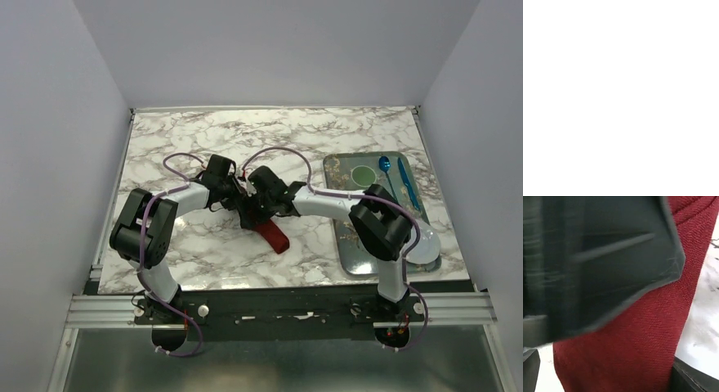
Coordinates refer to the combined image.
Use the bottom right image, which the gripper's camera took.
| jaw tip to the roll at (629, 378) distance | 1.5 inches. |
